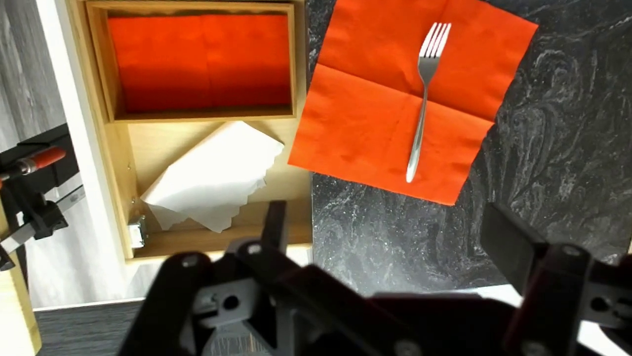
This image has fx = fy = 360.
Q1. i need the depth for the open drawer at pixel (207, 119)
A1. 0.513 m

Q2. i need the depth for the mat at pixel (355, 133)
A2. 0.451 m

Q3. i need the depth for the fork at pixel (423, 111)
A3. 0.447 m

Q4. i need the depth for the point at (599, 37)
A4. 0.446 m

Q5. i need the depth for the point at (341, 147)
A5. 0.456 m

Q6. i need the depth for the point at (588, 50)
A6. 0.451 m

